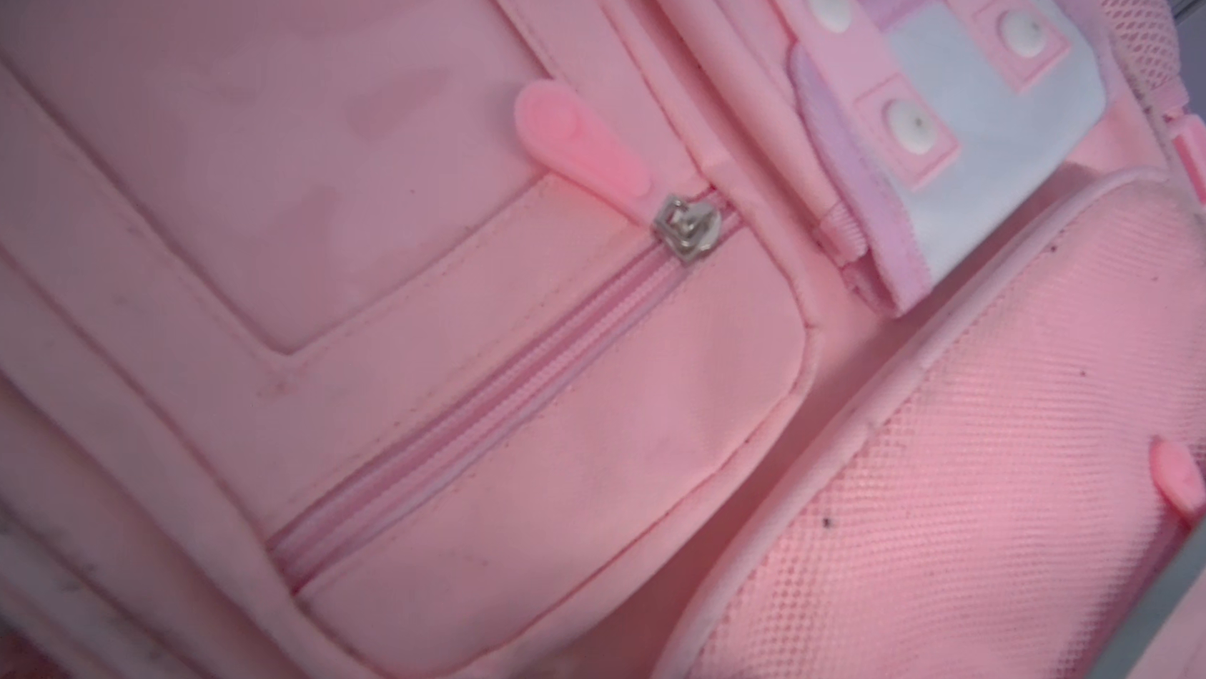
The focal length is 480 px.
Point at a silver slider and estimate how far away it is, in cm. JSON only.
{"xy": [683, 228], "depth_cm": 10.2}
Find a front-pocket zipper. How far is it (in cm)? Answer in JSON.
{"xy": [464, 418], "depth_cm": 8.6}
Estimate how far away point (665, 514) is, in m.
0.097
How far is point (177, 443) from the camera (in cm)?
7.3
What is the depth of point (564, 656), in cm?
9.7
